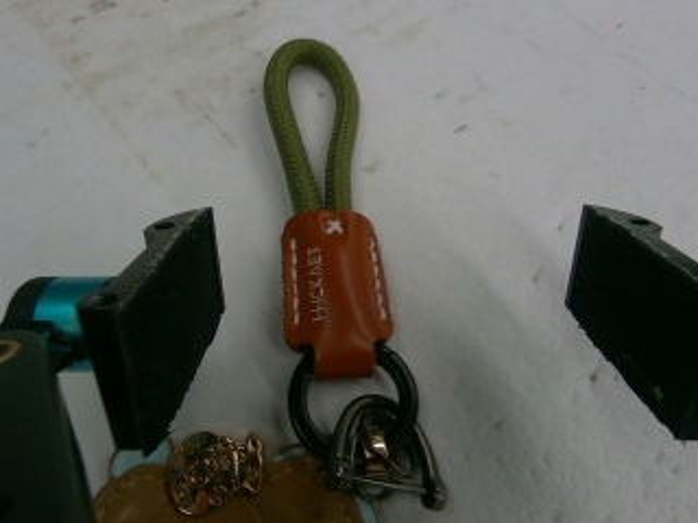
For the log: distance between the keychain at column 330, row 286 and the surface at column 328, row 140? [millimeters] Roughly is fine. Write numbers in words.
Answer: fifty-four millimetres
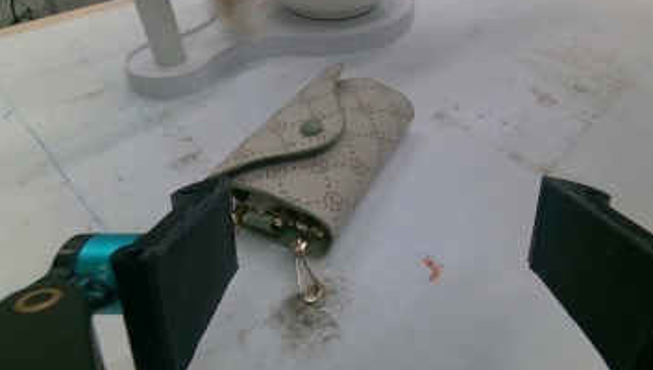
For the log: distance between the gold clip at column 309, row 280 and the surface at column 568, row 245? [millimeters] Roughly is fine. Write numbers in words.
Answer: one hundred two millimetres
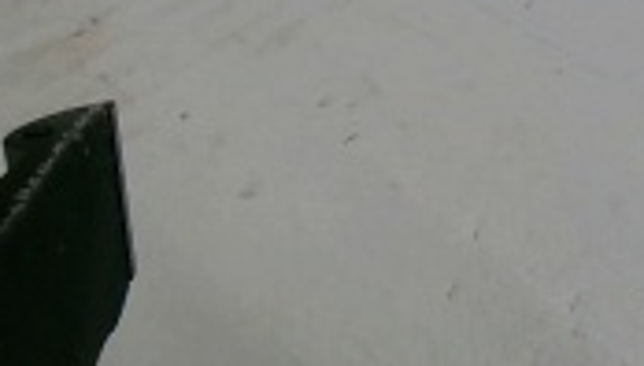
For the log: distance between the surface at column 249, row 97 and the surface at column 238, row 256? [millimeters] Roughly is fine. Write numbers in words.
Answer: fifty-four millimetres
